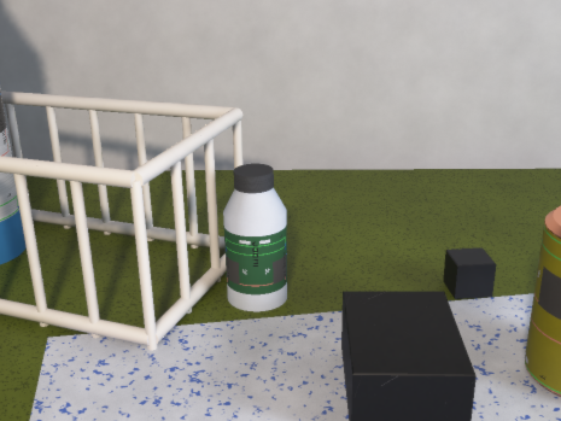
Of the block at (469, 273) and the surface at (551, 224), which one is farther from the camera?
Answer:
the block at (469, 273)
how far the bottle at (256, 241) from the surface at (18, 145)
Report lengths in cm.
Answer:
30.4 cm
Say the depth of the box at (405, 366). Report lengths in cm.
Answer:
43.1 cm
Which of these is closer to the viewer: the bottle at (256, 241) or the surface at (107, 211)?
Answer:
the bottle at (256, 241)
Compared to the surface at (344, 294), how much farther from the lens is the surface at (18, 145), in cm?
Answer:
21.3 cm
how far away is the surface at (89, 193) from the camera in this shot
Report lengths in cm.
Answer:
82.8 cm
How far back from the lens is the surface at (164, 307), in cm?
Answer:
58.9 cm
